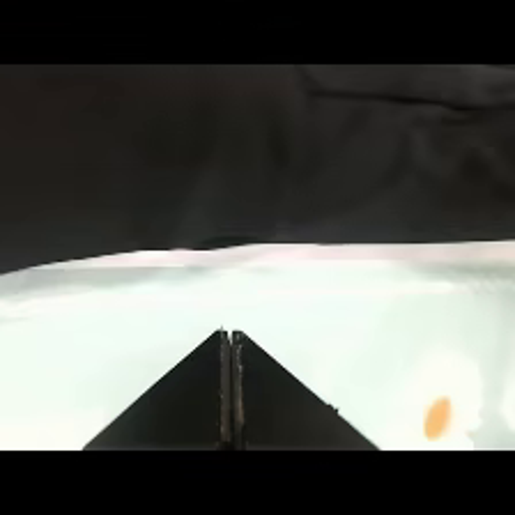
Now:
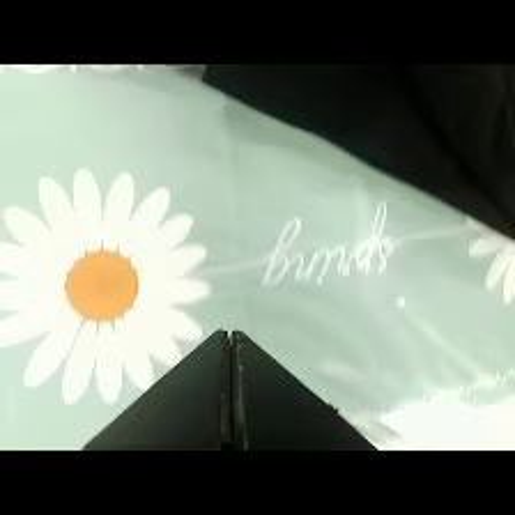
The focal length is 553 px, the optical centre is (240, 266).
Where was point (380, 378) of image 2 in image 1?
out of view
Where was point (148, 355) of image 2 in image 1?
out of view
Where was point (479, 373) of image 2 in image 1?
out of view
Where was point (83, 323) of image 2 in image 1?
out of view
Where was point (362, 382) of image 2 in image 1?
out of view
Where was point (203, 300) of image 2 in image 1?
out of view
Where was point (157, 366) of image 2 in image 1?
out of view
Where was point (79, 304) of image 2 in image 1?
out of view
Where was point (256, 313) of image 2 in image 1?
out of view
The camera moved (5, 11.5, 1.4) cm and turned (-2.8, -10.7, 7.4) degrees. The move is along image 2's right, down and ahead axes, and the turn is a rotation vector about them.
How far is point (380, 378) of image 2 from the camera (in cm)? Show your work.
In image 1: out of view, so can't triangulate
Depth by eye ~ 37.0 cm
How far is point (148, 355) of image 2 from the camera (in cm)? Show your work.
In image 1: out of view, so can't triangulate
Depth by eye ~ 30.4 cm
